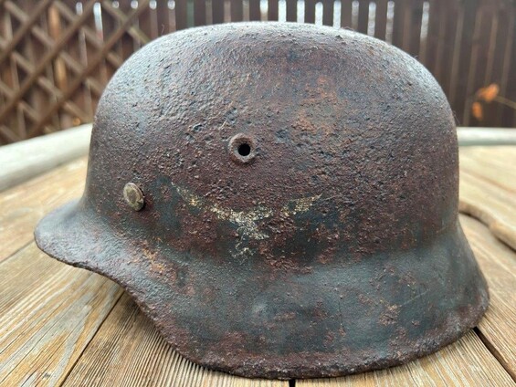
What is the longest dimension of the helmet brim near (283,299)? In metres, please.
Roughly 0.278 m at its longest.
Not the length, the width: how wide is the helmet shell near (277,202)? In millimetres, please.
Roughly 223 mm.
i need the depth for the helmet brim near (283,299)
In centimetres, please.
It's roughly 47.4 cm from the lens.
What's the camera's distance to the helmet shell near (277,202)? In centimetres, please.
It's about 47.0 cm away.
